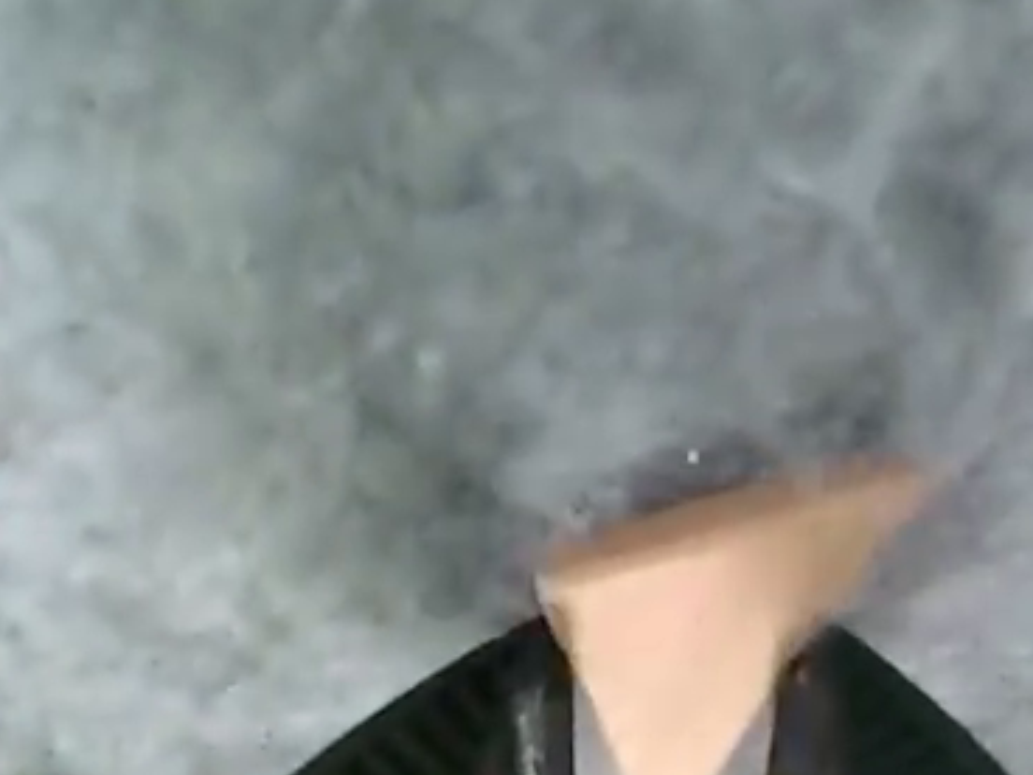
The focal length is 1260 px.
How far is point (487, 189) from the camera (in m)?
0.103
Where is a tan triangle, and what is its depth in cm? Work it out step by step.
Location: (714, 582)
Edges: (607, 530), (785, 662)
Apparent size = √((785 − 607)² + (662 − 530)²) = 222 px
Real size ≈ 2.0 cm
Distance = focal length × real size / apparent size = 1260 × 2.0 / 222 = 11.4 cm
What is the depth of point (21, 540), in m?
0.119
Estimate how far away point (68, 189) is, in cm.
10.4
